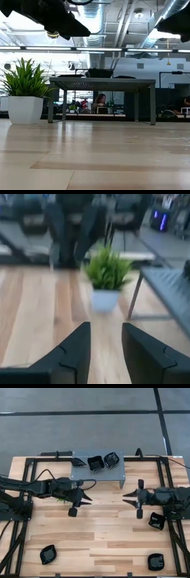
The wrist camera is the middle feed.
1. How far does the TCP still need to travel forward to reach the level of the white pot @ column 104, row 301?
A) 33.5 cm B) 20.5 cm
A) 33.5 cm
